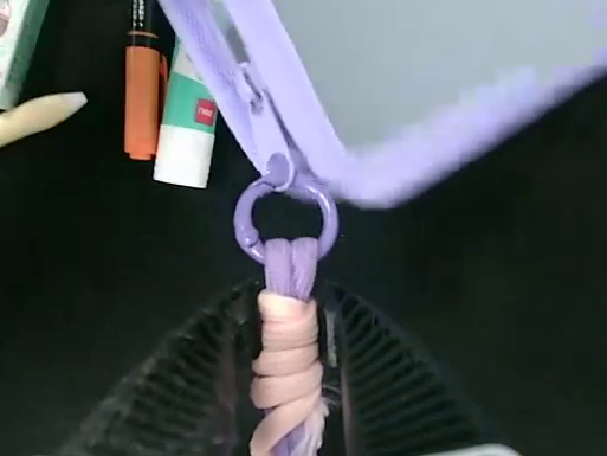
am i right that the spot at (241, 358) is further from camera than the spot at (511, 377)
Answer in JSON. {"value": false}
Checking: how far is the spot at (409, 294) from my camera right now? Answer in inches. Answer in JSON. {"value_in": 9.1}
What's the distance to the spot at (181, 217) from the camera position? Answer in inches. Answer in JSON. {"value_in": 8.7}
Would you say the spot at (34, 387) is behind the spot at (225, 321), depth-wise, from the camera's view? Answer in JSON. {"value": true}
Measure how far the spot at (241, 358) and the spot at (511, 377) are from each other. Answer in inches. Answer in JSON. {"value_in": 7.0}
